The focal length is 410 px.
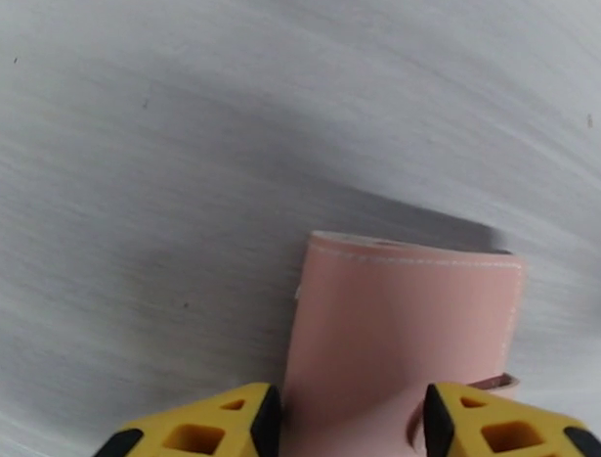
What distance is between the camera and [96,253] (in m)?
0.09

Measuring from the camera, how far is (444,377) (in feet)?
0.34

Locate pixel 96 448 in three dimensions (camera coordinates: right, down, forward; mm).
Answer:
(-63, 66, 96)

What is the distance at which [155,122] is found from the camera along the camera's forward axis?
92 millimetres

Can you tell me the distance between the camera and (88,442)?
95 mm

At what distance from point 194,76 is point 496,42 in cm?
9.7

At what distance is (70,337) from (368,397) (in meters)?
0.08

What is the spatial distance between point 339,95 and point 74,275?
0.08m

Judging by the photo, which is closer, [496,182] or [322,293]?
[322,293]

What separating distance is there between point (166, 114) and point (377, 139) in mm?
56

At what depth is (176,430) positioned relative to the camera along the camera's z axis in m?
0.07

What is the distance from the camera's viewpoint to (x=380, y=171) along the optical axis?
0.11 metres

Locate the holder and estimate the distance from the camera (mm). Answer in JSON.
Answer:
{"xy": [393, 310], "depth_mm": 94}

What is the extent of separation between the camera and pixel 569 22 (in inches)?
4.89

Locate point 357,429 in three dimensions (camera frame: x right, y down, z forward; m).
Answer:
(0.014, 0.052, 0.096)

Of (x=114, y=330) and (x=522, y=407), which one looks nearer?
(x=522, y=407)

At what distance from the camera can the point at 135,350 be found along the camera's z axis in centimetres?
9.7

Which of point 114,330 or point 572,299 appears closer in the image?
point 114,330
